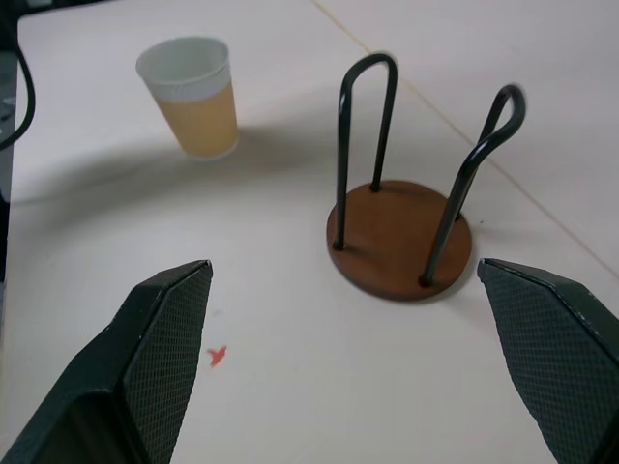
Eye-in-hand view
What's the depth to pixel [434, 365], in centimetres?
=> 23.0 cm.
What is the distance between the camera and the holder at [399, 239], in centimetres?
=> 27.7 cm.
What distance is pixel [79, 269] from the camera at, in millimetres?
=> 288 mm.
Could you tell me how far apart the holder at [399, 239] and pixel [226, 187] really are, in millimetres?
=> 154 mm.
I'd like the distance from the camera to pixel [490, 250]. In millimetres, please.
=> 278 mm.
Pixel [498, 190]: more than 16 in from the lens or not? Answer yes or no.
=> No.
